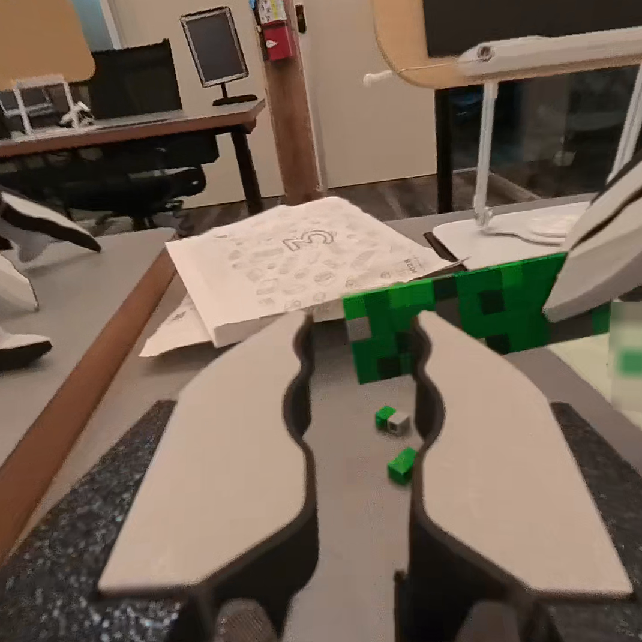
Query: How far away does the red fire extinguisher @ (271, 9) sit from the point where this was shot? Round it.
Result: Roughly 210cm
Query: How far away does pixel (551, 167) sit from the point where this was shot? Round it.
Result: Roughly 333cm
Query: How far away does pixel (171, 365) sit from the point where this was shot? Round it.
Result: Roughly 35cm
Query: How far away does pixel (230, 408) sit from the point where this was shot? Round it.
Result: Roughly 9cm
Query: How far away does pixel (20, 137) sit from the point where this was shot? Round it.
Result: Roughly 167cm
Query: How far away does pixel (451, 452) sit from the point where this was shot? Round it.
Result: Roughly 8cm
